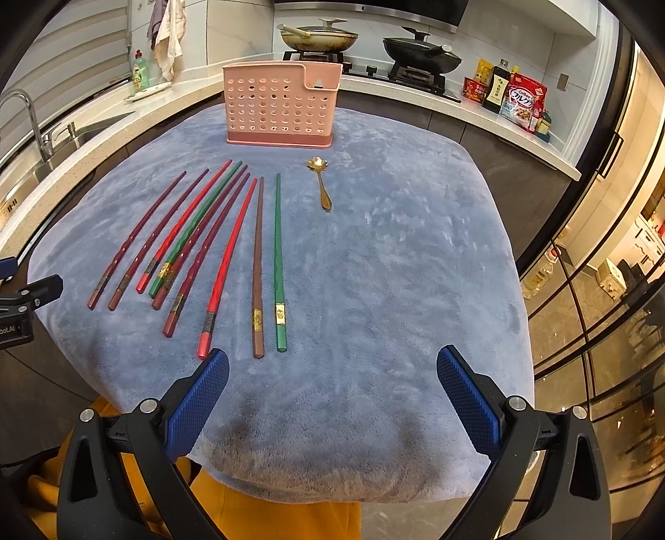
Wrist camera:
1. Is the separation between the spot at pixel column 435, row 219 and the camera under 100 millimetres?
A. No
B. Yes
A
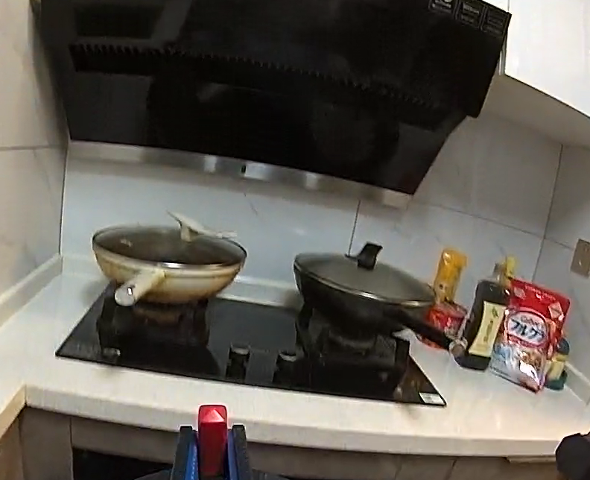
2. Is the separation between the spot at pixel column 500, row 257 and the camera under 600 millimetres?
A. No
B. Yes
A
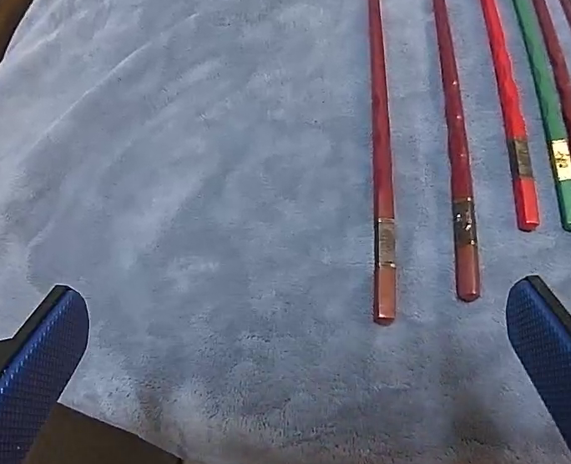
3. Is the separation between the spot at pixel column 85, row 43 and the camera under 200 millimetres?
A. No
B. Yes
A
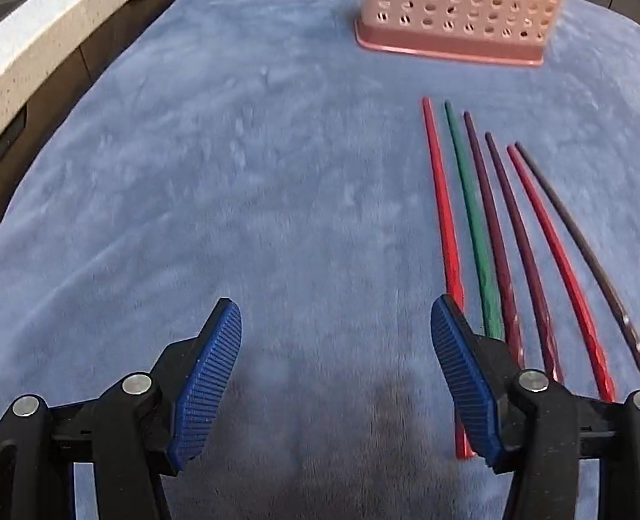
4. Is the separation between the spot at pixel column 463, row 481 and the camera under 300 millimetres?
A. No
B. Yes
B
